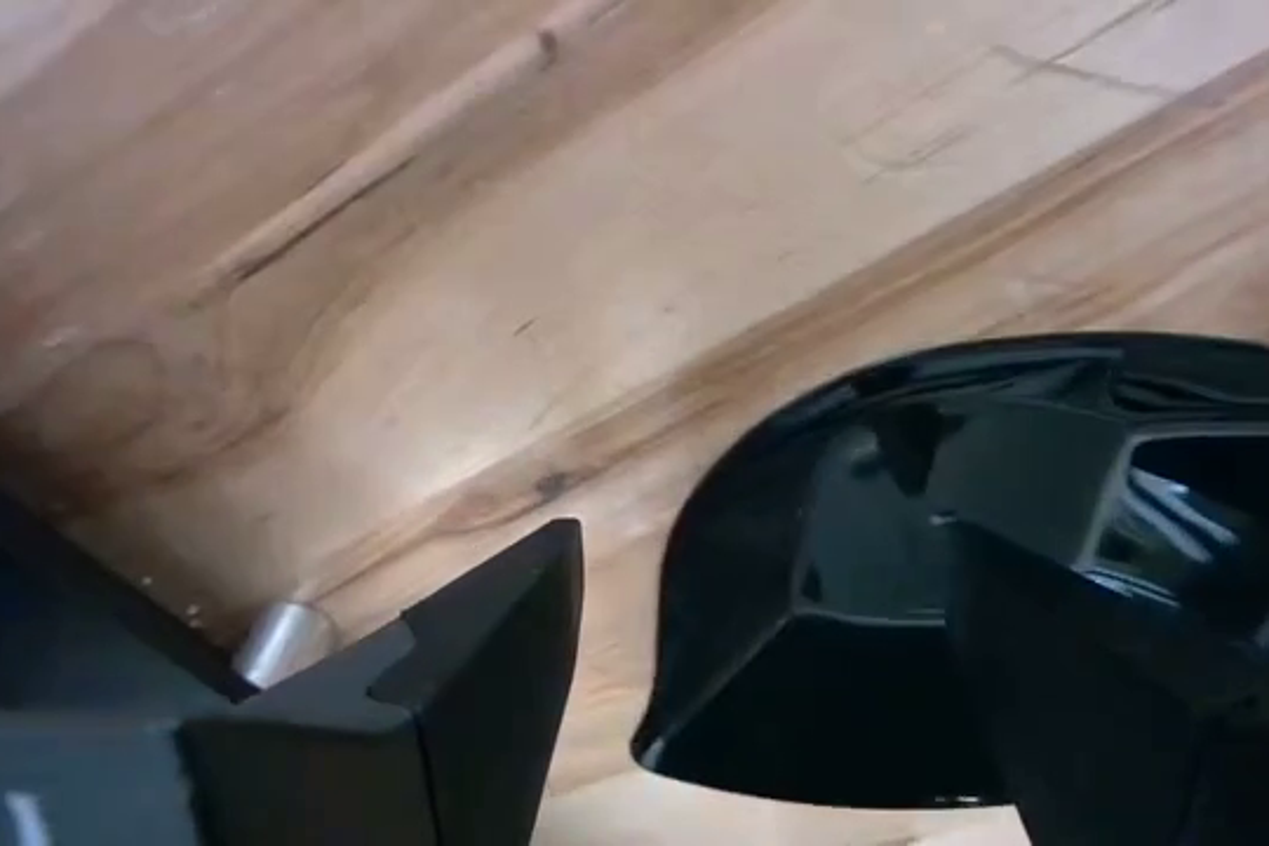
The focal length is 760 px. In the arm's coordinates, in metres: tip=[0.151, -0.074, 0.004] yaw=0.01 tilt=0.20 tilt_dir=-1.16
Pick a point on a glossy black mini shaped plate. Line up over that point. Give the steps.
Glossy black mini shaped plate: pixel (891, 614)
Where the gripper would land: (772, 546)
Offset right in the picture ≈ 0.017 m
Offset up in the picture ≈ -0.009 m
Picture right, in the arm's axes = (cos(yaw), sin(yaw)) = (cos(0.01), sin(0.01)) = (1.000, 0.010)
Picture up, in the arm's axes = (-sin(yaw), cos(yaw)) = (-0.010, 1.000)
Move = offset right * picture right + offset up * picture up = 0.017 * (1.000, 0.010) + (-0.009) * (-0.010, 1.000) = (0.017, -0.009) m
New position = tip + move = (0.151, -0.074) + (0.017, -0.009) = (0.168, -0.083) m
Distance to move = sqrt(0.017^2 + (-0.009)^2) = 0.019 m
Lined up before the move (within 0.02 m)? 0.019 < 0.02, so yes
